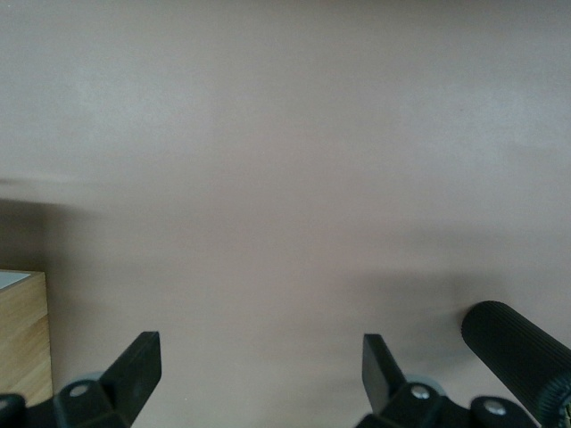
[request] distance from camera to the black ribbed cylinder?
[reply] 43.2 cm
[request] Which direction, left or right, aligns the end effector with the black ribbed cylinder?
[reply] Right
